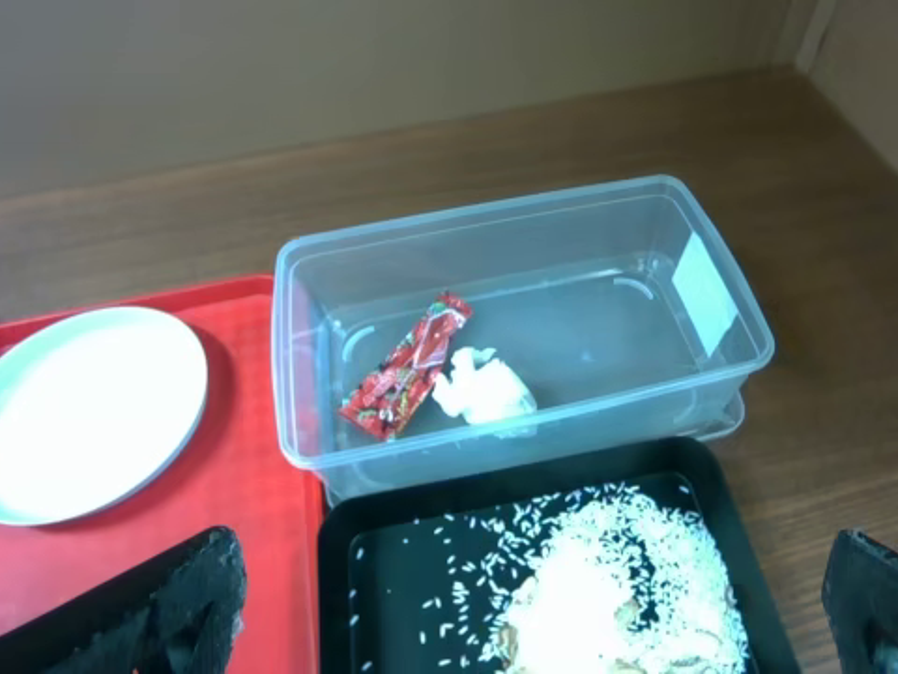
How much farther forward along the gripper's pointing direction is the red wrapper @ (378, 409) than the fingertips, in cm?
Something like 31.8 centimetres.
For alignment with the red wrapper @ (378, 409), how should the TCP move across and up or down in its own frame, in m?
Shift 0.118 metres to the left and 0.168 metres down.
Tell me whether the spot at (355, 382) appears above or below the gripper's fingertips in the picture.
The spot at (355, 382) appears above the gripper's fingertips in the picture.
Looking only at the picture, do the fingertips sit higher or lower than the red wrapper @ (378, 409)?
The fingertips are lower in the picture.
